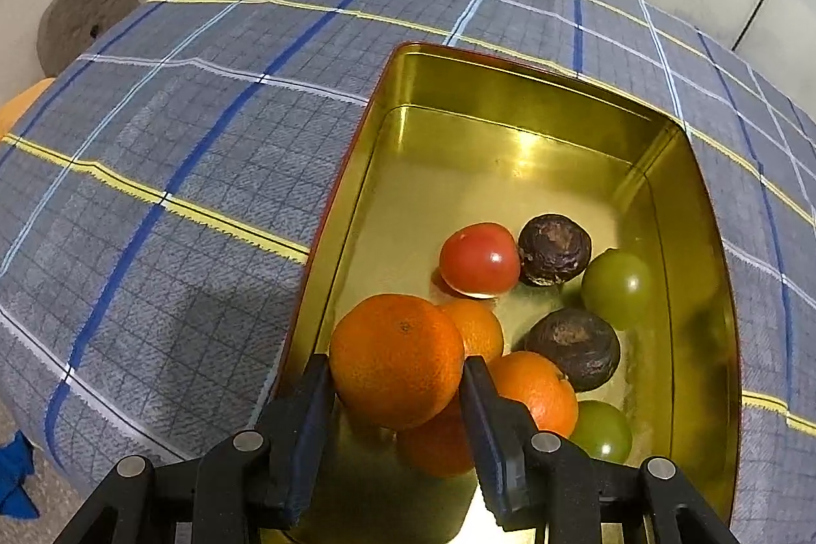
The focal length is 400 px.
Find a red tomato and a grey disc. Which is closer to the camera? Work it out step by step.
Red tomato: at (477, 257), depth ~ 15.7 cm
Grey disc: at (95, 4), depth ~ 89.4 cm
Comparison: 15.7 < 89.4
Answer: red tomato
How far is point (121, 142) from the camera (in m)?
0.211
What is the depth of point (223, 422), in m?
0.145
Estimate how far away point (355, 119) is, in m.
0.225
